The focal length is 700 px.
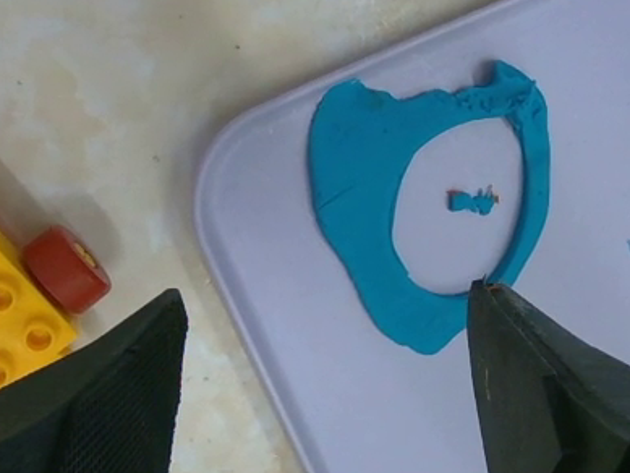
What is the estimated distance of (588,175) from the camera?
0.280 meters

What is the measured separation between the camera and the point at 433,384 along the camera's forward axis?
0.918 ft

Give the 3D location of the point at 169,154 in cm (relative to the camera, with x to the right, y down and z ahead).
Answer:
(-4.9, -2.7, 23.5)

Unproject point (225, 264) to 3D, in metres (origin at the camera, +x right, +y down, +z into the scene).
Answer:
(-0.031, 0.010, 0.247)

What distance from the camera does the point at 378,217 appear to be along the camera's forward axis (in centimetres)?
25.5

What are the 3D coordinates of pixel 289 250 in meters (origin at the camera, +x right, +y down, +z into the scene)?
(-0.009, 0.005, 0.252)

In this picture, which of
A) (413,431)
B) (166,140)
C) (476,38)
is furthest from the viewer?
(413,431)

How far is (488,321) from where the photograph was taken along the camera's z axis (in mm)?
136

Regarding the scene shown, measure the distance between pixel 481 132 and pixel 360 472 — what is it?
0.142 metres

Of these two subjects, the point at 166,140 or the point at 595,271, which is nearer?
the point at 166,140

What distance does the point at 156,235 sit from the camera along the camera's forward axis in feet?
0.784

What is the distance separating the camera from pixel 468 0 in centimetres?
25.4

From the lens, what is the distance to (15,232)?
0.226 metres

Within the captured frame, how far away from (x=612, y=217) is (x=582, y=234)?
16mm

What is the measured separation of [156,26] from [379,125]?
0.272 feet

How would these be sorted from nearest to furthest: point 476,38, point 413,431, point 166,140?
point 166,140, point 476,38, point 413,431

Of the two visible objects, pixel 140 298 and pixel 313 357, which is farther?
pixel 313 357

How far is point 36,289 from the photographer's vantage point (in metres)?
0.207

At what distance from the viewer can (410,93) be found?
0.252m

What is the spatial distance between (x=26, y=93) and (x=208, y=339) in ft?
0.334

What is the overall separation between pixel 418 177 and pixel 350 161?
28 mm

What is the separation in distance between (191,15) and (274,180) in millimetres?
61

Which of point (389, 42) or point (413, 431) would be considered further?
point (413, 431)
